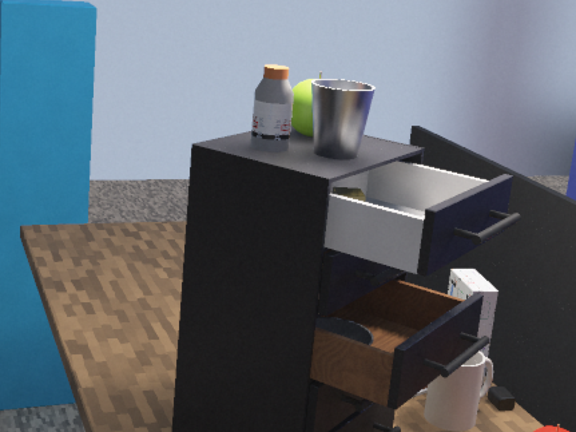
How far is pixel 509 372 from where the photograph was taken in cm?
202.7

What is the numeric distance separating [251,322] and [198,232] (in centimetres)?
12.9

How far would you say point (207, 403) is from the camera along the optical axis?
1.25 meters

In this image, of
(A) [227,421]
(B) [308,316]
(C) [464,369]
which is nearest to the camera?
(B) [308,316]

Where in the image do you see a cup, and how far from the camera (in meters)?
(340,117), 1.154 meters

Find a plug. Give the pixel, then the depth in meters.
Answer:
(501, 397), 1.485 meters

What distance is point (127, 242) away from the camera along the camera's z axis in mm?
2065

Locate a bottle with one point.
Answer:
(273, 111)

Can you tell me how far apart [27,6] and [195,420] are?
1.88 meters

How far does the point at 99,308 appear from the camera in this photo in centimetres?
172.6

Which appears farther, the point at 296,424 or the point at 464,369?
the point at 464,369

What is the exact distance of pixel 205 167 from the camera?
1.18m

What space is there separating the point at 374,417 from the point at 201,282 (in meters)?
0.31

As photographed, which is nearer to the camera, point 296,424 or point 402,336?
point 296,424

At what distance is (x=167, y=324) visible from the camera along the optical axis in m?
1.69

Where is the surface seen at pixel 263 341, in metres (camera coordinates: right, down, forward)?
(-0.029, 0.151, 1.179)

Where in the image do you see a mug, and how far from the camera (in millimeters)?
(459, 395), 1404 millimeters

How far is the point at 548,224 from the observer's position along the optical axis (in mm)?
1888

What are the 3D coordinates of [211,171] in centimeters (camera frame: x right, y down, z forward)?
(-9.1, -5.3, 117.2)

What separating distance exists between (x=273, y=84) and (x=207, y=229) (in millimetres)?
193

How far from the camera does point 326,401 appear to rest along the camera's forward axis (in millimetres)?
1185
